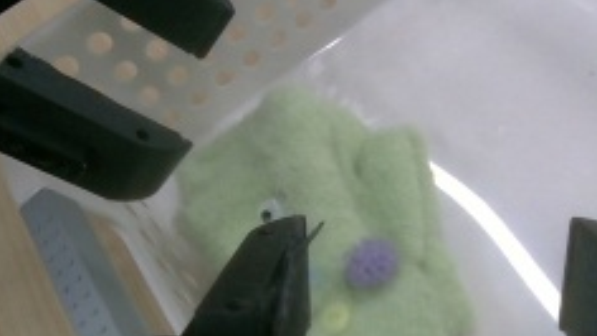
Is the spot at pixel (241, 178) at a shallower depth than the spot at pixel (363, 251)?

no

Find the depth of the spot at pixel (314, 175).

7.0 inches

Identify whichever of the cloth at (357, 258) and the spot at pixel (44, 92) lies farther from the camera.

the cloth at (357, 258)

nearer the camera? the spot at pixel (92, 112) or the spot at pixel (542, 243)

the spot at pixel (92, 112)

Could you estimate how far the spot at pixel (461, 279) is from the camera?

8.0 inches

What's the length of the vector from the spot at pixel (542, 243) to the spot at pixel (241, 178)?

4.5 inches

